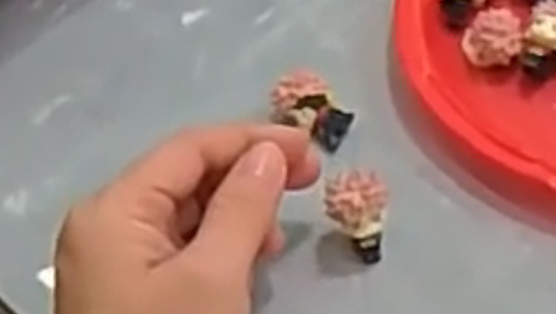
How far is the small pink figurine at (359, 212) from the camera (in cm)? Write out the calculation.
Edges: (363, 169), (363, 263)
Actual span ≈ 3.1 cm
Span in pixels = 263 − 169 = 94 px
Focal length ≈ 1320 px
Depth = focal length × actual span ÷ span in pixels = 1320 × 3.1 ÷ 94 = 43.5 cm
